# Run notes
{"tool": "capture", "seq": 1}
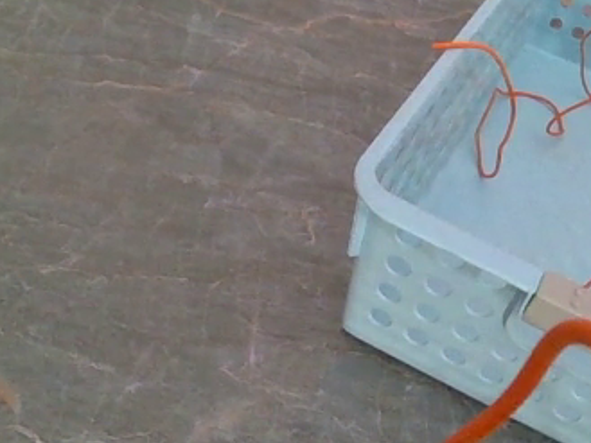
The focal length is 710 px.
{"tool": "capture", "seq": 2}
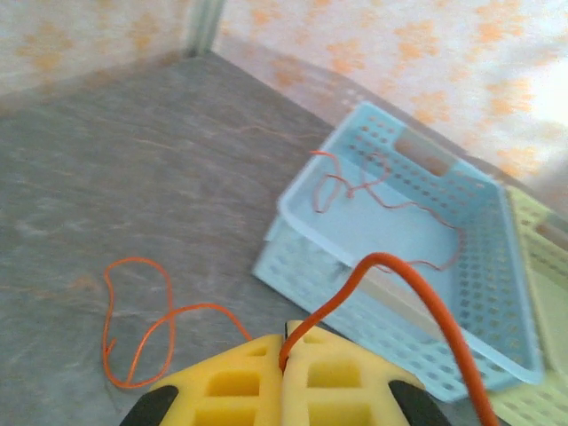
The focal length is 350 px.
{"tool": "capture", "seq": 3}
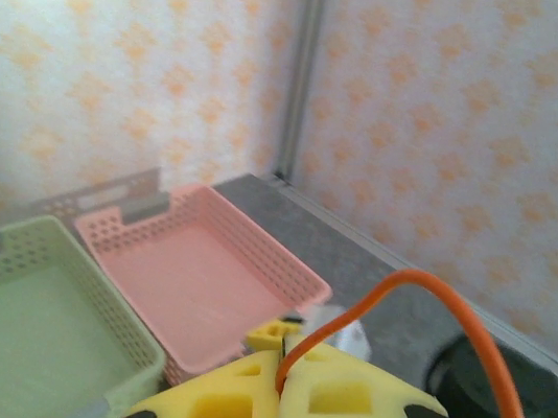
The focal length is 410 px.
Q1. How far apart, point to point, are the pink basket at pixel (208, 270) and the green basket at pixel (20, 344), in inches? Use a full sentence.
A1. The vector from the pink basket at pixel (208, 270) to the green basket at pixel (20, 344) has a length of 9.9 inches.

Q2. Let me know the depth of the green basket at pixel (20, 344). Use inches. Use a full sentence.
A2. The green basket at pixel (20, 344) appears at a camera distance of 18.4 inches.

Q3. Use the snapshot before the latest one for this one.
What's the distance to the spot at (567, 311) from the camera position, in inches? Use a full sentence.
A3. The z-distance from the camera to the spot at (567, 311) is 17.6 inches.

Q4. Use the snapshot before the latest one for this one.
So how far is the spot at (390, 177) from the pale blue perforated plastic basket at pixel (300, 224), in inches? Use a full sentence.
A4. The 3D distance between the spot at (390, 177) and the pale blue perforated plastic basket at pixel (300, 224) comes to 11.4 inches.

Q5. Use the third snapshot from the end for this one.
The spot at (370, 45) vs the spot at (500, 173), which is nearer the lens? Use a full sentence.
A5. Between the spot at (370, 45) and the spot at (500, 173), the one more in the foreground is the spot at (500, 173).

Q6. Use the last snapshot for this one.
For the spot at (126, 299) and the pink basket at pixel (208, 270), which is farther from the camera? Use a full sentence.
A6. Of the spot at (126, 299) and the pink basket at pixel (208, 270), the one sitting further away is the pink basket at pixel (208, 270).

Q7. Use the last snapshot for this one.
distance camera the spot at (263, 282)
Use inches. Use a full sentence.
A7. The estimated depth of the spot at (263, 282) from the camera is 23.8 inches.

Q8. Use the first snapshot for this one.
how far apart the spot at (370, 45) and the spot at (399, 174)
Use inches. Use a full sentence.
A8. The distance of the spot at (370, 45) from the spot at (399, 174) is about 7.3 inches.

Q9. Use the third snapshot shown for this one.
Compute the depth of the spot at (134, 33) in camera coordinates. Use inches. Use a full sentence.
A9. From where the picture was taken, the spot at (134, 33) is about 22.2 inches away.

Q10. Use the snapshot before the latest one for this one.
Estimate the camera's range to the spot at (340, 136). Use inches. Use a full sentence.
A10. The distance between the lens and the spot at (340, 136) is 14.5 inches.

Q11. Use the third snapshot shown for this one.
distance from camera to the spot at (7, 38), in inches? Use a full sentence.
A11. The distance from the camera to the spot at (7, 38) is 18.2 inches.

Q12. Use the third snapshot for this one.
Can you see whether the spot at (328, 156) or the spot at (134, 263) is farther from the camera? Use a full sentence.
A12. Of the spot at (328, 156) and the spot at (134, 263), the camera is farther from the spot at (328, 156).

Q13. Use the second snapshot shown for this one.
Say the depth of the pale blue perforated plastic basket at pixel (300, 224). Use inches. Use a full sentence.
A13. The z-distance from the camera to the pale blue perforated plastic basket at pixel (300, 224) is 9.2 inches.

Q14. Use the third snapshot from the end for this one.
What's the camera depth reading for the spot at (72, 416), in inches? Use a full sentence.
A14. From the lens, the spot at (72, 416) is about 9.5 inches away.

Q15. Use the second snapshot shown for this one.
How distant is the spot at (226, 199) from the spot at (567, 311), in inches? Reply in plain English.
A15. Straight-line distance, the spot at (567, 311) to the spot at (226, 199): 18.1 inches.

